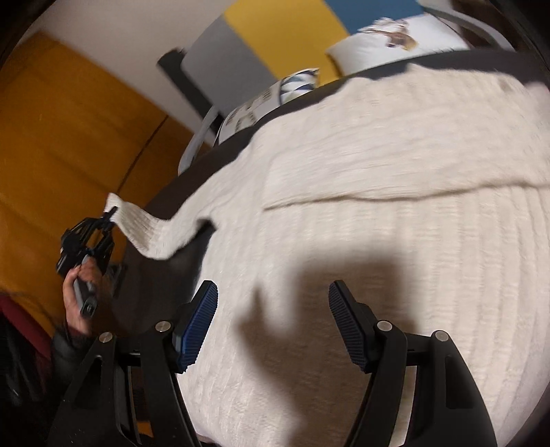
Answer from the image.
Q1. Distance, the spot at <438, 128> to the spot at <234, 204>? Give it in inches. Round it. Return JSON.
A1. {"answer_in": 10}

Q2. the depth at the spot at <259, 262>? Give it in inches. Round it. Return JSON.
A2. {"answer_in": 8}

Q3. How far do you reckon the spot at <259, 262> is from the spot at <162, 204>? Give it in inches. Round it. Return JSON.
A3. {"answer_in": 23}

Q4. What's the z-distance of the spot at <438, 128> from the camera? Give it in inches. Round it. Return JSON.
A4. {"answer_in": 5}

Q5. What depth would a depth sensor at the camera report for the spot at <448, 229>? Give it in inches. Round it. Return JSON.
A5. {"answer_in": 4}

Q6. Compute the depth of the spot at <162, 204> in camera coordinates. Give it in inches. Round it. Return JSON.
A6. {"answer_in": 26}

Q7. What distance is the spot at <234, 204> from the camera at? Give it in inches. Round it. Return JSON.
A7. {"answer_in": 11}

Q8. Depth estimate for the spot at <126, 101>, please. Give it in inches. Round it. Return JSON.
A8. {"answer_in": 41}

